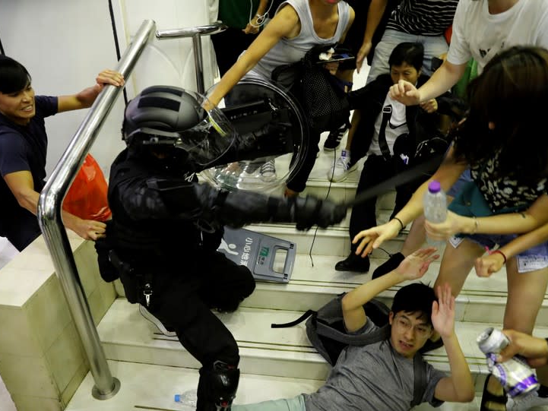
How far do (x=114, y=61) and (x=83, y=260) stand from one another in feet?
3.95

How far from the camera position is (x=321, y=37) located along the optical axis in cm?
195

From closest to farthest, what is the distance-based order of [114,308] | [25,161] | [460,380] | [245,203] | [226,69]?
1. [245,203]
2. [460,380]
3. [25,161]
4. [114,308]
5. [226,69]

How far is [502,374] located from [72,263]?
1.38m

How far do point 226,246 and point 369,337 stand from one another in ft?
2.82

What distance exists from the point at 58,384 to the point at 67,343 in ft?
0.53

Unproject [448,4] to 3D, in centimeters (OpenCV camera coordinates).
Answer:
(79, -91, 193)

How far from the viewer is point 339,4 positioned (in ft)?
6.42

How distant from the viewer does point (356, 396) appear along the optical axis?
160 centimetres

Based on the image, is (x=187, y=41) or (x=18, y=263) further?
(x=187, y=41)

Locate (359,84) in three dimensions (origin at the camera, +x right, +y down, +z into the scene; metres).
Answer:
(0.66, -0.93, 3.29)

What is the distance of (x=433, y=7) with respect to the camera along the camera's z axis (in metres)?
1.96

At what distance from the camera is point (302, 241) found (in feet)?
7.39

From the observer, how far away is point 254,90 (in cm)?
204

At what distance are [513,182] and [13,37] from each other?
267cm

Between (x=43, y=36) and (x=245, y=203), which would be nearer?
(x=245, y=203)

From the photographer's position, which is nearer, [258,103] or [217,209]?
[217,209]

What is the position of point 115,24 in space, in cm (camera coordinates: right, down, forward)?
(-85, -97, 230)

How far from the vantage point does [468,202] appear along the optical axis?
4.65ft

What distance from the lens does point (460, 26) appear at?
1.49 metres

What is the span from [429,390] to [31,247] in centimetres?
167

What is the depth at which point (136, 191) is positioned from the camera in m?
1.27

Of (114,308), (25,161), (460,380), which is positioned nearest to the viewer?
(460,380)
